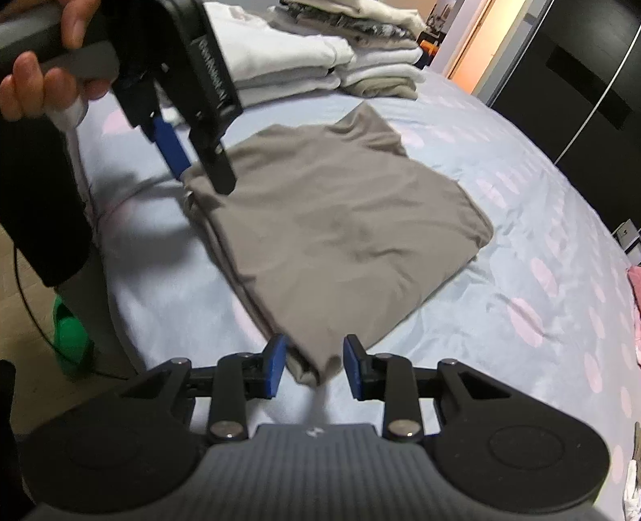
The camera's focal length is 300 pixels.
The depth gap between the spot at pixel column 119, row 186 and the farther spot at pixel column 440, row 80 is 96.5cm.
Of the spot at pixel column 464, row 273 and the spot at pixel column 473, row 136, the one in front from the camera's view is the spot at pixel column 464, row 273.
Along the camera's viewing axis, the spot at pixel column 139, row 90 is 15.7cm out.
